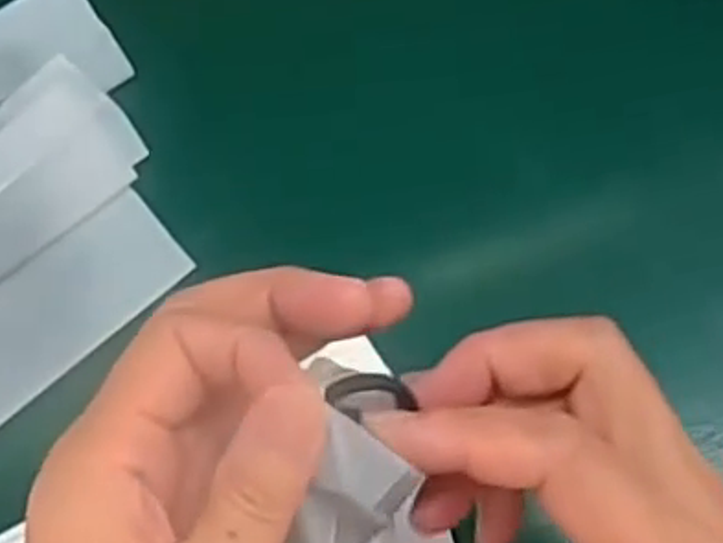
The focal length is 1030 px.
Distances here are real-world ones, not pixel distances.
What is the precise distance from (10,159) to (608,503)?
24.8 cm

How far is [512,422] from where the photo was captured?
0.240m

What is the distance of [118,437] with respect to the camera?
23.2cm

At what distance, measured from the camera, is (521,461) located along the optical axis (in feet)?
0.776

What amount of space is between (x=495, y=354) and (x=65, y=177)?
7.62 inches

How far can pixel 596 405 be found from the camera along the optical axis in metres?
0.255

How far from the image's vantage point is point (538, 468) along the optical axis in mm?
236

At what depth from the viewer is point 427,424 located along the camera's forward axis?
24.3 cm

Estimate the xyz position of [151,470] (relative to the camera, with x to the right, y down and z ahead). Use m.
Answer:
(-0.047, 0.043, 0.236)

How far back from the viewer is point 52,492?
0.759 feet

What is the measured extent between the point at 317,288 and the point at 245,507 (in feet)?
0.193

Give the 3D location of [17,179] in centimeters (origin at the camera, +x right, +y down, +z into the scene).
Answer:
(-12.5, -3.4, 37.0)

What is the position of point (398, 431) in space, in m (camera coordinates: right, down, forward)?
(0.008, 0.036, 0.244)

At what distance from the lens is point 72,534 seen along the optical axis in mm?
227

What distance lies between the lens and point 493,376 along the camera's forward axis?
26.2 centimetres
